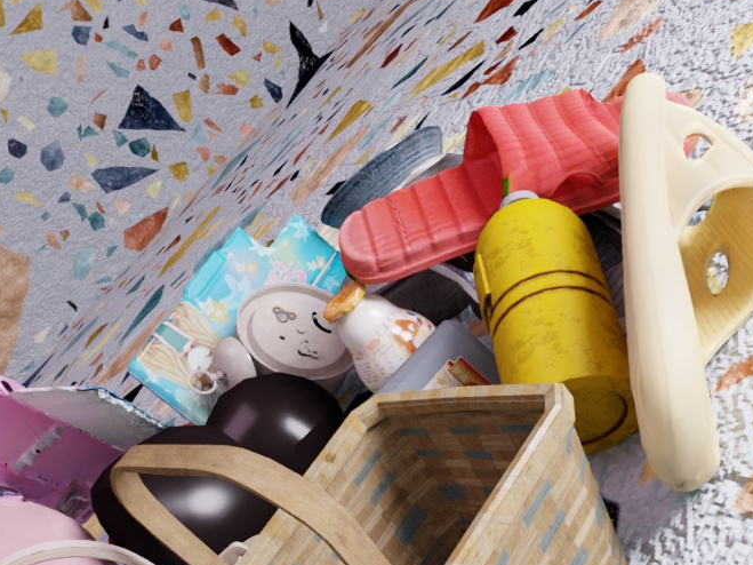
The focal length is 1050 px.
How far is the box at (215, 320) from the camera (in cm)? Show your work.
Endpoints: (150, 390), (314, 228)
True size ≈ 20.3 cm
Size in pixels = √((314 − 150)² + (390 − 228)²) = 231 px
Depth = focal length × true size / size in pixels = 1050 × 20.3 / 231 = 92.3 cm
